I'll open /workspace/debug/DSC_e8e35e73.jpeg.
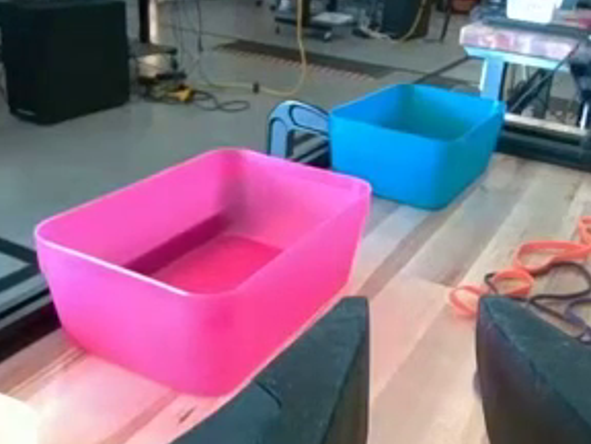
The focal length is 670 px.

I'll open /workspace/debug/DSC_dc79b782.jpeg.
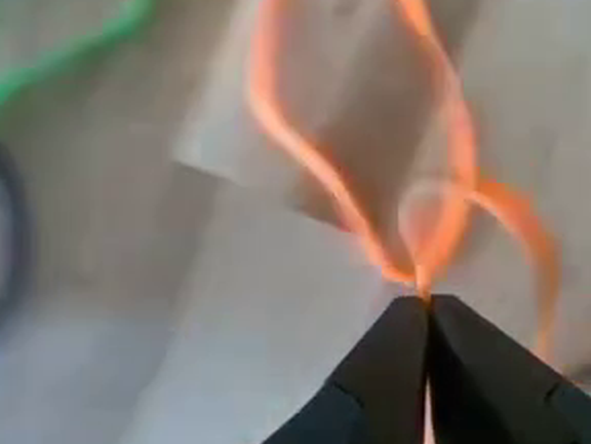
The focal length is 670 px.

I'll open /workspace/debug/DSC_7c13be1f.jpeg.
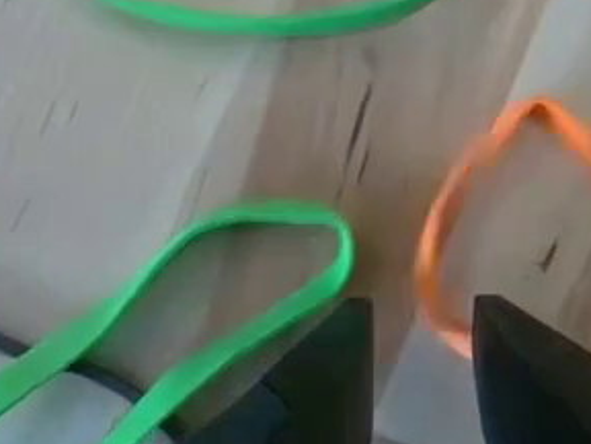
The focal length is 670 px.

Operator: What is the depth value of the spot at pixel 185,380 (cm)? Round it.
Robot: 11 cm
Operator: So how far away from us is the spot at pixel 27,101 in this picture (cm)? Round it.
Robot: 11 cm
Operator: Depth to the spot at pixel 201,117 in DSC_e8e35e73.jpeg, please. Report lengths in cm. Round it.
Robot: 370 cm
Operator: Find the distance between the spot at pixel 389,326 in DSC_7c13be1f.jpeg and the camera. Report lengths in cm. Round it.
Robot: 11 cm
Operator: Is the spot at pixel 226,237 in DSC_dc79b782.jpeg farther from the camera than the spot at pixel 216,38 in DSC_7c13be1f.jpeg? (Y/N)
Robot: Y
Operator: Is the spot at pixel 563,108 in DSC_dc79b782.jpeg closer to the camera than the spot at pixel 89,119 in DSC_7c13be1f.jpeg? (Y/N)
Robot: N
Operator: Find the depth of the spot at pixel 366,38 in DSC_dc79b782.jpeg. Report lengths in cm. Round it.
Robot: 13 cm
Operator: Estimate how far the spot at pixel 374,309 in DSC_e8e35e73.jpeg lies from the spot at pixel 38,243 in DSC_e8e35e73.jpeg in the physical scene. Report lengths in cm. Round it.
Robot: 20 cm
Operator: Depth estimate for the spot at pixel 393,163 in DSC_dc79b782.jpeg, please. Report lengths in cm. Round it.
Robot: 14 cm
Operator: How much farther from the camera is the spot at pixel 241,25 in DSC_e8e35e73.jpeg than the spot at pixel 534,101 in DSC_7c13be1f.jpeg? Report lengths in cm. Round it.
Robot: 517 cm
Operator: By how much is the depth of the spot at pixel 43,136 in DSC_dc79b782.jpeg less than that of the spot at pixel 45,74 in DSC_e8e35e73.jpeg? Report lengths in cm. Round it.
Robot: 319 cm
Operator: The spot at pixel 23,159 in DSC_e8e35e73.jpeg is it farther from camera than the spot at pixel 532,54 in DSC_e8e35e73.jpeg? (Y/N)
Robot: Y
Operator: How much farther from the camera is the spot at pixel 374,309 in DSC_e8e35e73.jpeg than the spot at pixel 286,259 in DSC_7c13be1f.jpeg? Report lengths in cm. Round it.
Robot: 32 cm
